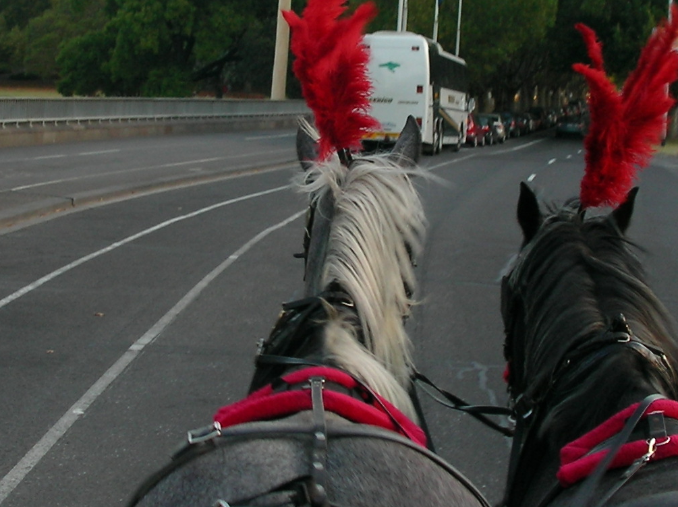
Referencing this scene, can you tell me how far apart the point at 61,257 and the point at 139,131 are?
2553 cm

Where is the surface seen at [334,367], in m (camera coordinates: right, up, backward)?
(-0.01, -0.29, -2.88)

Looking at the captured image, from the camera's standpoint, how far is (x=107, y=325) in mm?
8796

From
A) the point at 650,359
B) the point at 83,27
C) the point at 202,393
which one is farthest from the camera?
the point at 83,27

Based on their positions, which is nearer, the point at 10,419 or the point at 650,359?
the point at 650,359

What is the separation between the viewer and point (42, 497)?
199 inches

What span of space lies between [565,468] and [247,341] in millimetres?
5800

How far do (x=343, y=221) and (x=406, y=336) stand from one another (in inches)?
16.4

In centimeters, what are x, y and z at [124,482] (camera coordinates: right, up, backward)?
(-99, -105, -527)

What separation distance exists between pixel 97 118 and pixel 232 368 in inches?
1127

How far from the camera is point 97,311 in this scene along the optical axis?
9379mm

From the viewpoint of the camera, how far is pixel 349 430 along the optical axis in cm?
242

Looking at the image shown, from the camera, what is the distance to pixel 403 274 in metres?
3.75

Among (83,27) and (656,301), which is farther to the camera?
(83,27)

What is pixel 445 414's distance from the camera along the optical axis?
6.72 m

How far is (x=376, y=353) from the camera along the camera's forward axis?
3.30 metres

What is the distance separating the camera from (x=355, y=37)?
4430 mm

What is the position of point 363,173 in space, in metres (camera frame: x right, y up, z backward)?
(0.08, 0.28, -3.83)

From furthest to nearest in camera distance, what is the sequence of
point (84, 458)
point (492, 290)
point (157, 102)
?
1. point (157, 102)
2. point (492, 290)
3. point (84, 458)

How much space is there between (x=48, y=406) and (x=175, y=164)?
20.4 metres

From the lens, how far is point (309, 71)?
4396 millimetres

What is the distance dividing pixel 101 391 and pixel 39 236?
24.7 ft

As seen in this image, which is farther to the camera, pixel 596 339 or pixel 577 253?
pixel 577 253
